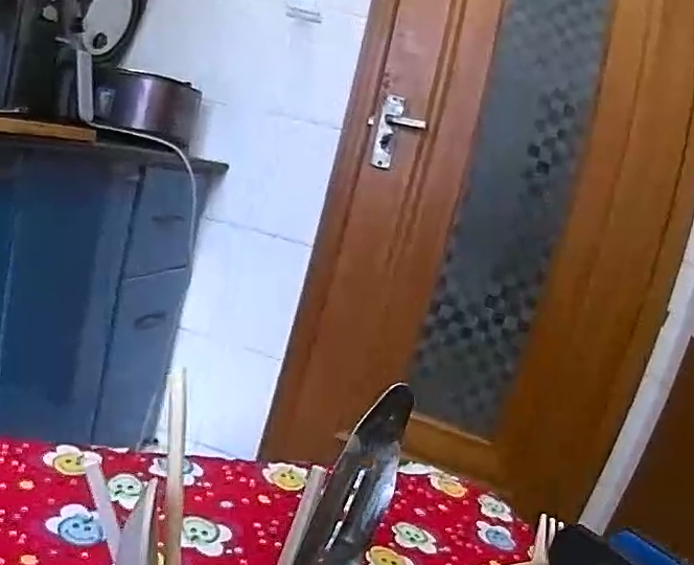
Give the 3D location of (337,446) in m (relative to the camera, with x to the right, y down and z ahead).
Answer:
(-0.021, 0.408, 1.595)

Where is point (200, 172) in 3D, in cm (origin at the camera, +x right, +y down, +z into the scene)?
(-33.4, -26.9, 150.3)

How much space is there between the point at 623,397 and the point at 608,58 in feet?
2.66

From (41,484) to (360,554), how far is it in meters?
0.26

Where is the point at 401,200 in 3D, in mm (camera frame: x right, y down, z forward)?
(133, -195, 1516)

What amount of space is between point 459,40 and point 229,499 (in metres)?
1.33

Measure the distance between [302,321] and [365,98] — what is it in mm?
563

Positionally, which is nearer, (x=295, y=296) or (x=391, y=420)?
(x=391, y=420)

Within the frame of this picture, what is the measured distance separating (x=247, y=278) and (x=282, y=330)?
15.5 cm

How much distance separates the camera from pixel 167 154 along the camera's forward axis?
1251mm

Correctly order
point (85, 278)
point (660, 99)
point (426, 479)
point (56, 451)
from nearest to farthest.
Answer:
point (56, 451) → point (426, 479) → point (85, 278) → point (660, 99)

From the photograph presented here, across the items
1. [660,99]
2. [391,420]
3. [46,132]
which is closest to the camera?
[391,420]

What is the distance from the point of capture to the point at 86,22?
1.35m

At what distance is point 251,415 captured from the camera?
5.378ft

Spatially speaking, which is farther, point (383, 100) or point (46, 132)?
point (383, 100)

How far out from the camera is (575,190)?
147.6cm

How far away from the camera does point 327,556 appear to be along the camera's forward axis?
6.81 inches

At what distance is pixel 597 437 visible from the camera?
1513 millimetres

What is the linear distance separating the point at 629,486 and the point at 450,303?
0.61 meters

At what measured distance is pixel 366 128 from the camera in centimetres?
150.9

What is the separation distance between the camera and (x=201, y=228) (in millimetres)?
1600

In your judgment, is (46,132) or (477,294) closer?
(46,132)

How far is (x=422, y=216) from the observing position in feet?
4.98
